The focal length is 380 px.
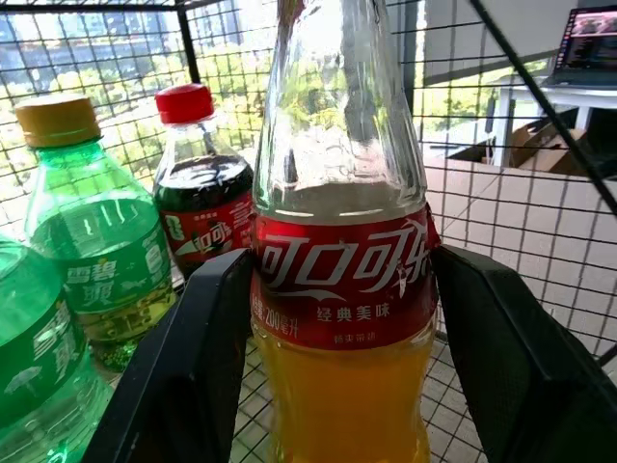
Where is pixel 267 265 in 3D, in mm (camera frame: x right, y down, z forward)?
(-10, 8, 93)

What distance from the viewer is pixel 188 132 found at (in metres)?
0.195

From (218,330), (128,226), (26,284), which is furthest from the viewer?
(128,226)

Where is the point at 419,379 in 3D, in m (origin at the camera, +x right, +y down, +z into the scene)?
(0.030, 0.039, 0.101)

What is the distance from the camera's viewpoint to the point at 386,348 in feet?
0.293

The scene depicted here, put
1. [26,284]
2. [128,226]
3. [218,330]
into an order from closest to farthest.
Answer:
[218,330]
[26,284]
[128,226]

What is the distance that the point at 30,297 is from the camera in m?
0.131

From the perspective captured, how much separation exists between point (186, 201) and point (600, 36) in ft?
4.196

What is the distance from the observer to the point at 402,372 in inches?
3.72

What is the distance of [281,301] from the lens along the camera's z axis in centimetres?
9.3

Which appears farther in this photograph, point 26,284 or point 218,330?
point 26,284

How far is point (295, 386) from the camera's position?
97mm

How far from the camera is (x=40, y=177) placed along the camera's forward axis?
0.170 meters

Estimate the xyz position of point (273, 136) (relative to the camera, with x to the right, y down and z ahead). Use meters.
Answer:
(-0.008, -0.023, 0.091)

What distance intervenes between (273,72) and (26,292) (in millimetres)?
112

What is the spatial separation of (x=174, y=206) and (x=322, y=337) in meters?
0.139

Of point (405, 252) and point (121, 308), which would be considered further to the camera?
point (121, 308)

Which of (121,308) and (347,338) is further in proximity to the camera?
(121,308)

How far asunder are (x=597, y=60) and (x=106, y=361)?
1337 millimetres

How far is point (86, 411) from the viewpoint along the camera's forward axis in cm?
16.0

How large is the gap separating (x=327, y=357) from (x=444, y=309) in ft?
0.109

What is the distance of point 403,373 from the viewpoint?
0.095 metres
